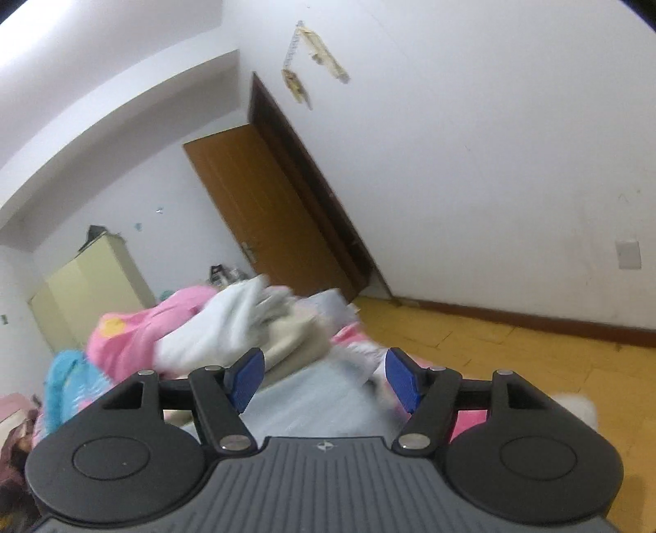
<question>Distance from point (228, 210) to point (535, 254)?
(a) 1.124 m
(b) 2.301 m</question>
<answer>b</answer>
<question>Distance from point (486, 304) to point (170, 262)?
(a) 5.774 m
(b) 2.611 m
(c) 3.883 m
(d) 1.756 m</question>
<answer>b</answer>
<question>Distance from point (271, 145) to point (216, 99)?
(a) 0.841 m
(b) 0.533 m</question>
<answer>a</answer>
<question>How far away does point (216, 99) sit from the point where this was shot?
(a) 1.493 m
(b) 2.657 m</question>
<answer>b</answer>
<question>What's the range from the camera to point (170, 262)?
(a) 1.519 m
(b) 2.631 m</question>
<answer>b</answer>
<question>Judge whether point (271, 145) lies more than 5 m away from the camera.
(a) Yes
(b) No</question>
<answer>b</answer>
